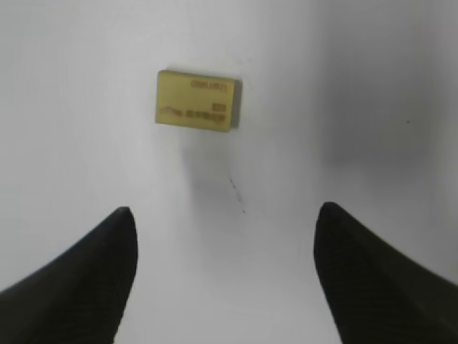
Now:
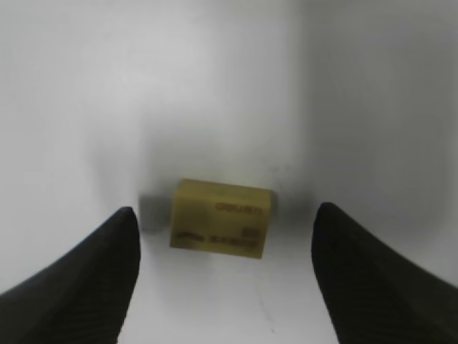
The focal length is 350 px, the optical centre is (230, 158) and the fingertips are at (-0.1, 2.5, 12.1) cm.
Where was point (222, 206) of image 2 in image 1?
[195, 83]
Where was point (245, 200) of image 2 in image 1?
[214, 80]
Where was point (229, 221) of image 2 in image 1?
[201, 97]
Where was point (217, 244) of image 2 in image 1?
[192, 119]
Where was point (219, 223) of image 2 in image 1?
[193, 98]
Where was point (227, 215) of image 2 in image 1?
[199, 91]
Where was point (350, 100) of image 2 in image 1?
out of view
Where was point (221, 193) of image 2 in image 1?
[195, 76]
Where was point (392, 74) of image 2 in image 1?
out of view
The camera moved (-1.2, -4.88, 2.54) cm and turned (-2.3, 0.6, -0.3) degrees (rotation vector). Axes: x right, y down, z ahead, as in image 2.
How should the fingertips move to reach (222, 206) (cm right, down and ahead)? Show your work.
Match in image 1: (195, 83)
Lens distortion: small
With the camera's turn undone = (195, 83) rotated by (2.3, -0.6, 0.3) degrees = (191, 68)
Disparity in y = 68 - 206 = -138 px
Pixels from centre = 68 - 158 = -90 px
Depth = (focal length * move down - pixels from centre * move ahead) / disparity = (350 * (-4.88) - (-90) * 2.54) / (-138) = (-1708 - (-228.6)) / (-138) = -1479.4 / (-138) = 10.7 cm
Right of the camera = (x - centre x) * depth / focal length = (222 - 230) * 10.7 / 350 = -0.2 cm
Down from the camera = (y - centre y) * depth / focal length = (206 - 158) * 10.7 / 350 = 1.5 cm
From the fingertips = (right, down, depth) - fingertips = (-0.2, 1.5, 10.7) - (-0.1, 2.5, 12.1) = (-0.1, -1.0, -1.4) cm
Between the fingers? maybe
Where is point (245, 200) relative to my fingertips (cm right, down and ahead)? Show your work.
Match in image 1: (214, 80)
Lens distortion: small
With the camera's turn undone = (214, 80) rotated by (2.3, -0.6, 0.3) degrees = (211, 65)
Disparity in y = 65 - 200 = -135 px
Pixels from centre = 65 - 158 = -93 px
Depth = (focal length * move down - pixels from centre * move ahead) / disparity = (350 * (-4.88) - (-93) * 2.54) / (-135) = (-1708 - (-236.22)) / (-135) = -1471.78 / (-135) = 10.9 cm
Right of the camera = (x - centre x) * depth / focal length = (245 - 230) * 10.9 / 350 = 0.5 cm
Down from the camera = (y - centre y) * depth / focal length = (200 - 158) * 10.9 / 350 = 1.3 cm
From the fingertips = (right, down, depth) - fingertips = (0.5, 1.3, 10.9) - (-0.1, 2.5, 12.1) = (0.6, -1.2, -1.2) cm
Between the fingers? maybe
